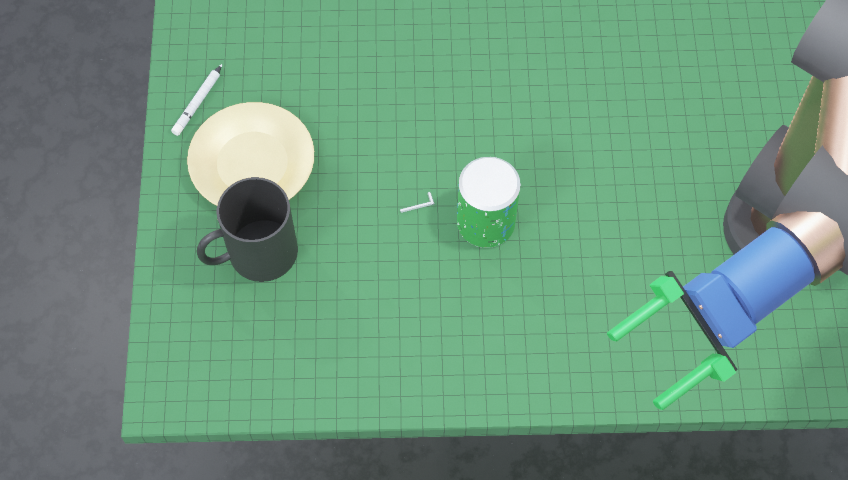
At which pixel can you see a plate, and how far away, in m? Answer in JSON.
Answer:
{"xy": [250, 149], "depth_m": 1.766}

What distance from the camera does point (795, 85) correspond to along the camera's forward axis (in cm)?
181.4

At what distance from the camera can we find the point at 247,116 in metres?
1.777

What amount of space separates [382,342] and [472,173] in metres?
0.233

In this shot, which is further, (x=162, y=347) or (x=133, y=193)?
(x=133, y=193)

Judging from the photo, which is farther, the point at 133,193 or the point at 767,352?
the point at 133,193

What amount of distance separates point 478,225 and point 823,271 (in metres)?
0.472

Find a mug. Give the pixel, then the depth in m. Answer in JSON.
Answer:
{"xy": [254, 220], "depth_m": 1.716}

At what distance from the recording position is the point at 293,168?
1748 mm

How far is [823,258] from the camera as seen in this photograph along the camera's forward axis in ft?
4.265

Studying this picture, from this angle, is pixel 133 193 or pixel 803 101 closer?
pixel 803 101

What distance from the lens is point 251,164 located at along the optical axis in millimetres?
1756

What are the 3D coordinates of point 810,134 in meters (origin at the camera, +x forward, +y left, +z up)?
(1.441, -0.411, 0.112)

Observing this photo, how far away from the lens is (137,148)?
268.7 centimetres

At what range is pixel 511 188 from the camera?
5.316 feet

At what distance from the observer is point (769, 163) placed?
157.2cm

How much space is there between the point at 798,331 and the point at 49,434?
1388 millimetres

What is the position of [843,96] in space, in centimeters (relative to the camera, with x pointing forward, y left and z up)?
(130.8, -40.5, 13.9)

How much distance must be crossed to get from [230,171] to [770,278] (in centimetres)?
75.0
